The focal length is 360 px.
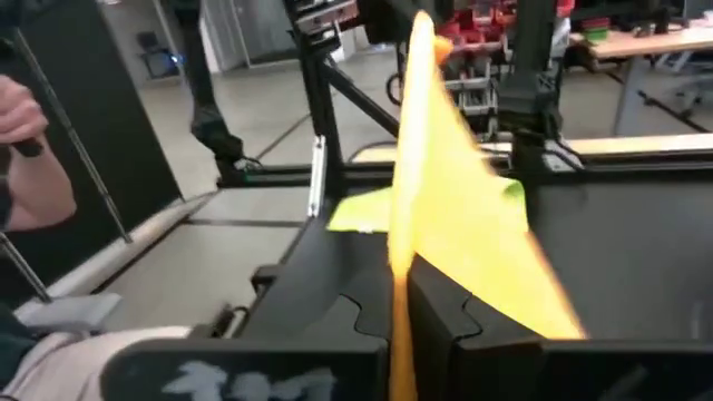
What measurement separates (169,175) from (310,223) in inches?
97.75

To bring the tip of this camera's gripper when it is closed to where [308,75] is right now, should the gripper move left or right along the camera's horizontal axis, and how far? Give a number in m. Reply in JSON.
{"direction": "left", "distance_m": 0.093}

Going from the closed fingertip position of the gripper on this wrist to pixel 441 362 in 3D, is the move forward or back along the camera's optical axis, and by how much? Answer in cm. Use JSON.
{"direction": "back", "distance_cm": 4.5}

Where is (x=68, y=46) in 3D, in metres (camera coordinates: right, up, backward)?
(-1.625, 0.881, -2.008)

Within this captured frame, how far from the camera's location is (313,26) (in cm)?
29.0

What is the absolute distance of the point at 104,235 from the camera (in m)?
2.263

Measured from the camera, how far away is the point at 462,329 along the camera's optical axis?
0.197 ft

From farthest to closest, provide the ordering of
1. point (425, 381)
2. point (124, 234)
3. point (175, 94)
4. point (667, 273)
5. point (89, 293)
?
point (175, 94), point (124, 234), point (89, 293), point (667, 273), point (425, 381)

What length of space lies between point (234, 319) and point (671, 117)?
3.363m

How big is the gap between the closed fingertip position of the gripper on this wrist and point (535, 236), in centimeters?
44.8

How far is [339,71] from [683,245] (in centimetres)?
53.9

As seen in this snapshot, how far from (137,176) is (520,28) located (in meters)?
2.581

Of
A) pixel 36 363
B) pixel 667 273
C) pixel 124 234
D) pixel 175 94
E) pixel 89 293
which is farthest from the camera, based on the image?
pixel 175 94

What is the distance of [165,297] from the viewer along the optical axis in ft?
5.972

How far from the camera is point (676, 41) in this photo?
1676 mm

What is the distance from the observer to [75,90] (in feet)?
6.717

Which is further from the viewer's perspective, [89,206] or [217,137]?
[89,206]

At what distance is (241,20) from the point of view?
5029 mm

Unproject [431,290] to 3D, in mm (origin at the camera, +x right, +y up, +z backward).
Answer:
(16, -19, -76)

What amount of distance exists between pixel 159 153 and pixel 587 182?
272.8 cm

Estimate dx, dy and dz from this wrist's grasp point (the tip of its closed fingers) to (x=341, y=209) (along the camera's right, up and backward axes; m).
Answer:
(-0.036, 0.006, -0.502)

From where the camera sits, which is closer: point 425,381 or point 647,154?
point 425,381

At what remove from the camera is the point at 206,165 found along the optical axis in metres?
3.309

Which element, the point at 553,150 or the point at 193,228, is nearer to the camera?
the point at 553,150

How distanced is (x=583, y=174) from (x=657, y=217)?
0.459 ft

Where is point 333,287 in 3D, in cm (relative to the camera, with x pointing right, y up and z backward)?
(-2.9, -11.0, -46.3)

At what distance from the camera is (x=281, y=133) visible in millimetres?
3559
